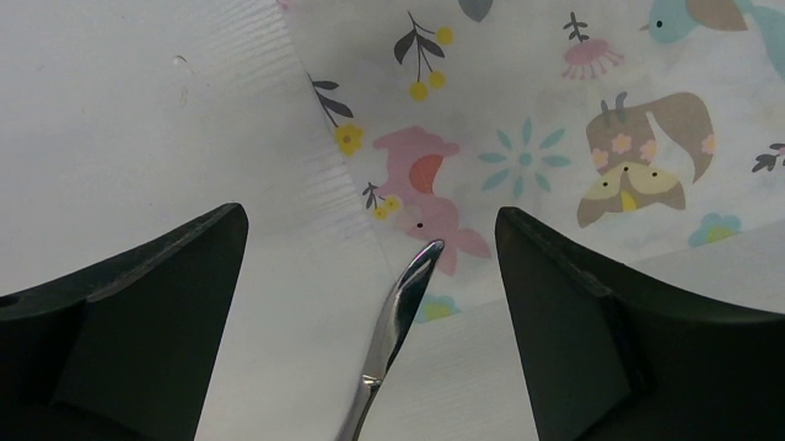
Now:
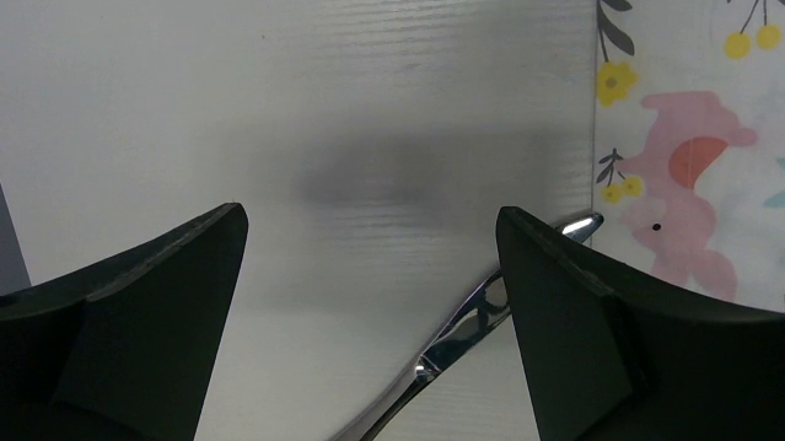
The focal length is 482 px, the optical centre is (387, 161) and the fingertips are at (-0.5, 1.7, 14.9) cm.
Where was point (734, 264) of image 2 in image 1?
[483, 233]
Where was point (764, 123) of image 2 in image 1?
[459, 136]
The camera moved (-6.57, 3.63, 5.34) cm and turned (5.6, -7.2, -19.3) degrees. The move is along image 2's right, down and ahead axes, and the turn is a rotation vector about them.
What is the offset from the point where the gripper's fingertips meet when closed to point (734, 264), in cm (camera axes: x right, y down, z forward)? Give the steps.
Match in image 1: (483, 233)
Lens distortion: small
Without the rotation = (483, 233) rotated by (-5.6, 7.2, 19.3) degrees = (510, 324)
Parallax in x = 510 - 734 = -224 px
Pixels from centre = 510 - 387 = 123 px
Depth = (focal length * move right - pixels from centre * move ahead) / parallax = (482 * (-6.57) - 123 * 5.34) / (-224) = (-3166.74 - 656.82) / (-224) = -3823.56 / (-224) = 17.1 cm
Right of the camera ≈ 12.5 cm
Down from the camera ≈ 3.7 cm
Offset = (right, down, depth) - fingertips = (12.5, 3.7, 17.1) - (-0.5, 1.7, 14.9) = (13.0, 2.0, 2.2) cm
Between the fingers? no
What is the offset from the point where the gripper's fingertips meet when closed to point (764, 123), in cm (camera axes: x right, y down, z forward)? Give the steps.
Match in image 1: (459, 136)
Lens distortion: small
Without the rotation = (459, 136) rotated by (-5.6, 7.2, 19.3) degrees = (518, 219)
Parallax in x = 518 - 764 = -246 px
Pixels from centre = 518 - 387 = 131 px
Depth = (focal length * move right - pixels from centre * move ahead) / parallax = (482 * (-6.57) - 131 * 5.34) / (-246) = (-3166.74 - 699.54) / (-246) = -3866.28 / (-246) = 15.7 cm
Right of the camera ≈ 12.5 cm
Down from the camera ≈ -1.3 cm
Offset = (right, down, depth) - fingertips = (12.5, -1.3, 15.7) - (-0.5, 1.7, 14.9) = (13.0, -3.0, 0.8) cm
Between the fingers? no
